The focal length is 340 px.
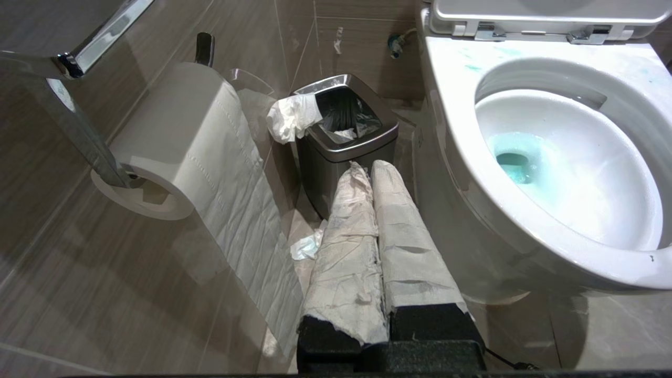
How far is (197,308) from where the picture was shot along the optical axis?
43.3cm

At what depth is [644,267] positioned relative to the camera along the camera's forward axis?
36.4 centimetres

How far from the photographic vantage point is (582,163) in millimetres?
618

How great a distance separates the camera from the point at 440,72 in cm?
58.3

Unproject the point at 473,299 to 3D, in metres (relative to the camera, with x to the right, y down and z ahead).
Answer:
(0.309, 0.238, 0.754)

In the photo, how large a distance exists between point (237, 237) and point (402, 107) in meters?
0.99

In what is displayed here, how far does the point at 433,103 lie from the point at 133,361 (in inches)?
21.01

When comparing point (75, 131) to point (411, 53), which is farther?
point (411, 53)

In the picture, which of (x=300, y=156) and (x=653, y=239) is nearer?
(x=653, y=239)

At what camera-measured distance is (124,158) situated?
0.20 m

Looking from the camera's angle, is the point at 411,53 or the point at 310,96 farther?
the point at 411,53

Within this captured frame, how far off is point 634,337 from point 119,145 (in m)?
0.96

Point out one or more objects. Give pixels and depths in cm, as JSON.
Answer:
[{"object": "steel bin", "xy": [344, 142], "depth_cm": 66.8}]

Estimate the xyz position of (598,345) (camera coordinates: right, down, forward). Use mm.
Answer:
(543, 315, 696)

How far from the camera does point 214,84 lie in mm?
248

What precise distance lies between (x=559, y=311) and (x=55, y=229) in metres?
0.88

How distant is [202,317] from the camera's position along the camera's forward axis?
0.45 meters

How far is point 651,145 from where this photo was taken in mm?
530
